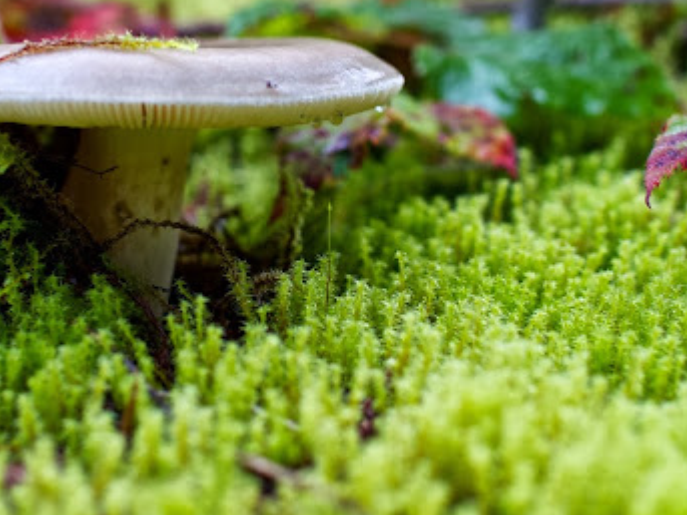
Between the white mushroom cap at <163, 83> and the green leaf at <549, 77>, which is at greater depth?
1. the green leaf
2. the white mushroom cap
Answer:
1.
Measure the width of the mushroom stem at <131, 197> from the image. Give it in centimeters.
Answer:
2.0 centimeters
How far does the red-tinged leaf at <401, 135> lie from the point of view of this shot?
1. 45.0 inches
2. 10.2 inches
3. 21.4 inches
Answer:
2.
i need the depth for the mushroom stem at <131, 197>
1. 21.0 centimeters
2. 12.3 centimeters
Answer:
1.
